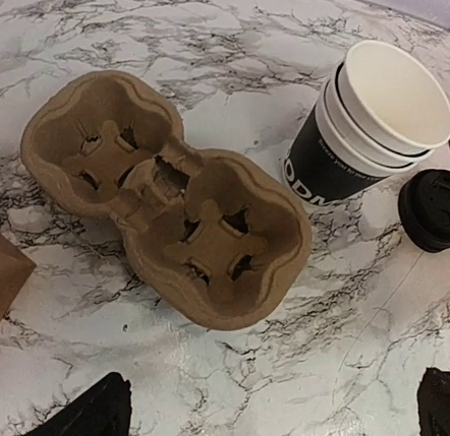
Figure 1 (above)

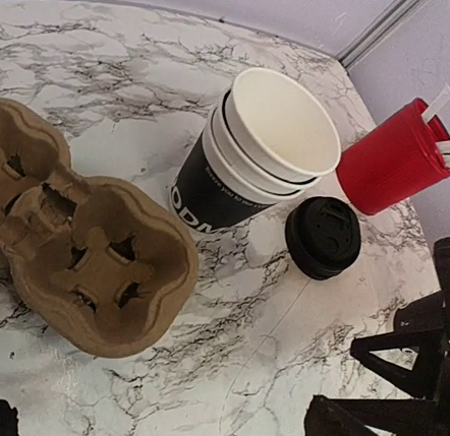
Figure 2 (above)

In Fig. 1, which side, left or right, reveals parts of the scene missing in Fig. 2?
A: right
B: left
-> B
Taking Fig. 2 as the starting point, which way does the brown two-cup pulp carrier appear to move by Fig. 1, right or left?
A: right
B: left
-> A
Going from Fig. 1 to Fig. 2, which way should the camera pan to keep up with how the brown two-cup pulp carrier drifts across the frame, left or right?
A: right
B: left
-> B
